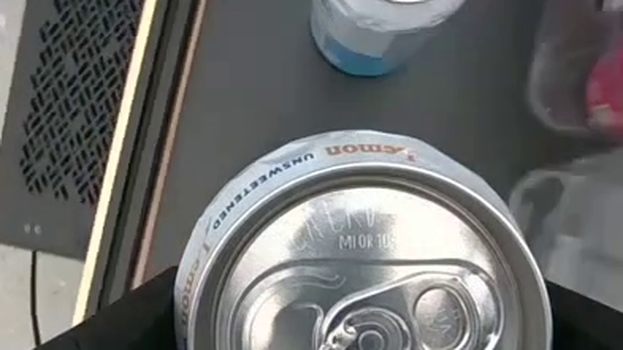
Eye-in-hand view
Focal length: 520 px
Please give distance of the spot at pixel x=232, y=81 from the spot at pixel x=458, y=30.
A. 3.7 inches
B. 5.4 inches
B
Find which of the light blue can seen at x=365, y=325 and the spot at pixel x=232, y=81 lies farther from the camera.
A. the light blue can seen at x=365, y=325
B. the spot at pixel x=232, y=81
B
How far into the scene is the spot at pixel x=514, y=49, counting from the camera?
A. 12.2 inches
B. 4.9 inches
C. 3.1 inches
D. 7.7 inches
A
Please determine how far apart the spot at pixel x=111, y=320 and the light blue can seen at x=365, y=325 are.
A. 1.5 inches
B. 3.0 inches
A
